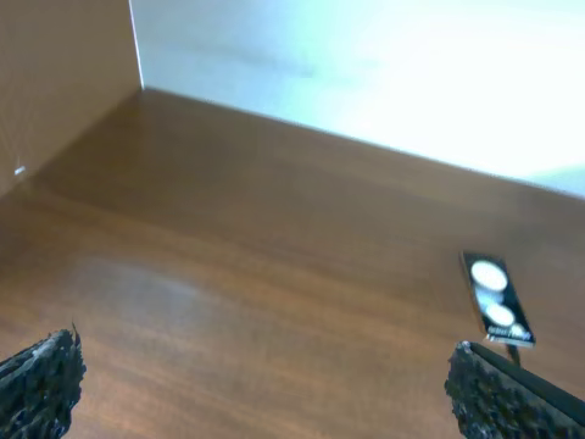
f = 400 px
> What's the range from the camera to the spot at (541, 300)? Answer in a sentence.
From where the picture was taken, the spot at (541, 300) is about 25.0in away.
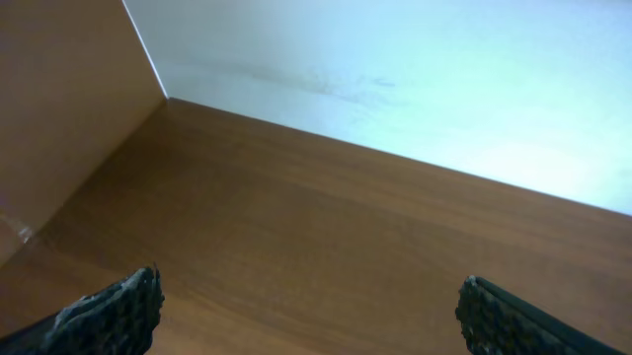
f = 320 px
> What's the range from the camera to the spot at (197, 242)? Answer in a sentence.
From where the picture was taken, the spot at (197, 242) is about 22.2in away.
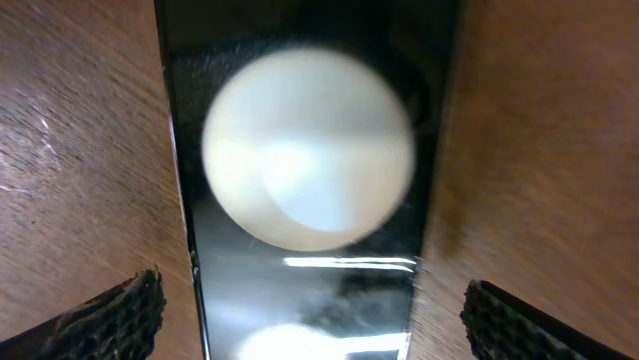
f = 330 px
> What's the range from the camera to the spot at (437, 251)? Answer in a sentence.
From where the picture was taken, the spot at (437, 251) is about 4.3in away.
